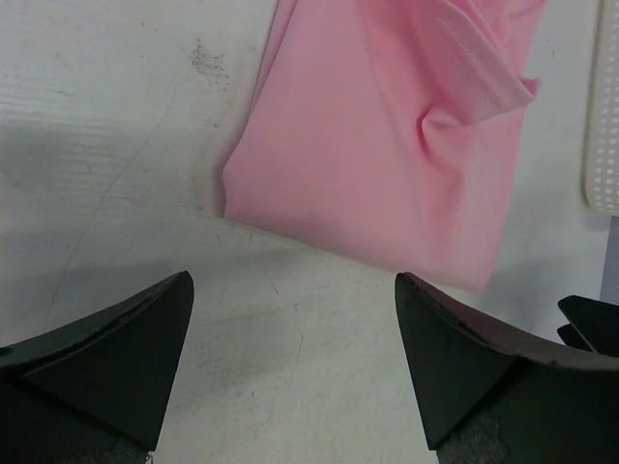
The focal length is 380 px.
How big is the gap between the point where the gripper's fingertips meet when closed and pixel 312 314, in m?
0.085

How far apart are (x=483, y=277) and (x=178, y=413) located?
0.279 m

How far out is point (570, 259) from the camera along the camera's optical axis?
18.64 inches

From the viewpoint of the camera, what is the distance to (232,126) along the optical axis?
18.2 centimetres

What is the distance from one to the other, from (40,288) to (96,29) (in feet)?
0.332

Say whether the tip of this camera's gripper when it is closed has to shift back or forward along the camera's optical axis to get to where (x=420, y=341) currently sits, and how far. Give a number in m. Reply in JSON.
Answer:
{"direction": "back", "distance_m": 0.031}

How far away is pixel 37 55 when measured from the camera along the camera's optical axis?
5.28 inches

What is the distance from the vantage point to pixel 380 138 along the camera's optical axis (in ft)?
0.790

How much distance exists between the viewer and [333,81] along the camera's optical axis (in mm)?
213

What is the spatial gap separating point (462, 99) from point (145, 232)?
0.195 m

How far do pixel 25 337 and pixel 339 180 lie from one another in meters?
0.168

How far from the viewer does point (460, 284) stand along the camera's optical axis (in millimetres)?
322

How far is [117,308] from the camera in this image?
104mm

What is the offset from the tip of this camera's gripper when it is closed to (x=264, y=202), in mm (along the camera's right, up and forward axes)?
(-17, 35, 48)

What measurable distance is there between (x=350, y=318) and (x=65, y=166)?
0.179 metres

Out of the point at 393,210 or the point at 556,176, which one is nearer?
the point at 393,210

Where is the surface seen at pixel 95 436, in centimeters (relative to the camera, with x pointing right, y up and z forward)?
(-4.6, -4.3, 8.2)

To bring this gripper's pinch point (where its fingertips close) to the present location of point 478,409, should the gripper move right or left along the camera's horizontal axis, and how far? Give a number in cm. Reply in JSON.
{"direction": "right", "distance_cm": 4.0}

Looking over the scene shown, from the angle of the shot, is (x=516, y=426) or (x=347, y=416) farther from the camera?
(x=347, y=416)

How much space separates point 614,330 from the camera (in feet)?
0.808

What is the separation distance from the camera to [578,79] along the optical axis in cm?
41.7

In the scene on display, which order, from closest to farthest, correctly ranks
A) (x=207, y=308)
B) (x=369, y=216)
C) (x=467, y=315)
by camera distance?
(x=467, y=315), (x=207, y=308), (x=369, y=216)

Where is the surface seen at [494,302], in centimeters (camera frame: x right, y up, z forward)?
(18.2, -6.4, 36.7)

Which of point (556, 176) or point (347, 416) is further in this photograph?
point (556, 176)

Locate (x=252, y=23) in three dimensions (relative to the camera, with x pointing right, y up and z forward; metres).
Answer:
(-0.026, 0.102, 0.181)

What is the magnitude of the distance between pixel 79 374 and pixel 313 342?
0.551ft

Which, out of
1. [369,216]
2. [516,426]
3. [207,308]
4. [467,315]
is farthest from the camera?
[369,216]
